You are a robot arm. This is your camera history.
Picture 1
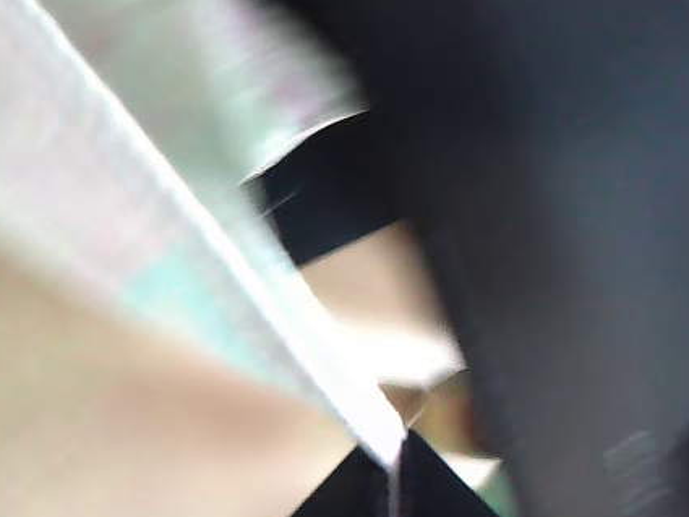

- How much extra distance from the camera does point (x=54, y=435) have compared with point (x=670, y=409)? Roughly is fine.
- 61 mm.
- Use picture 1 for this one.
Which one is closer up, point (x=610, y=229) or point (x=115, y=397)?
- Point (x=610, y=229).
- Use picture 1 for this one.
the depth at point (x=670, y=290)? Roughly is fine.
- 314 mm.
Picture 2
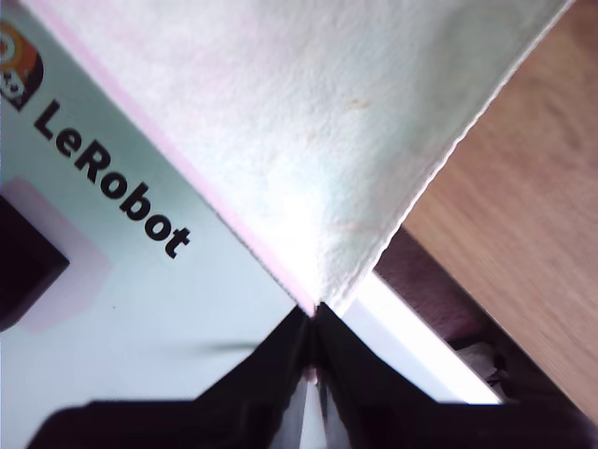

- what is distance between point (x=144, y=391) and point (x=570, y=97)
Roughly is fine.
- 310 mm.
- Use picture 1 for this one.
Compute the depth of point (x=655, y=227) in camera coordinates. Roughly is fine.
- 310 mm.
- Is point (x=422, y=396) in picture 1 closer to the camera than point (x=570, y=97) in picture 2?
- No.
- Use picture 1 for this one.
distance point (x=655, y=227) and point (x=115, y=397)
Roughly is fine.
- 295 mm.
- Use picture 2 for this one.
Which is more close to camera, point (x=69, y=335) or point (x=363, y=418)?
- Point (x=363, y=418).
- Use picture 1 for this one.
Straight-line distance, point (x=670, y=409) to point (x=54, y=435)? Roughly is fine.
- 312 mm.
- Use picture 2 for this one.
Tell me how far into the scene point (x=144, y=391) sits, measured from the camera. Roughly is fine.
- 283 mm.
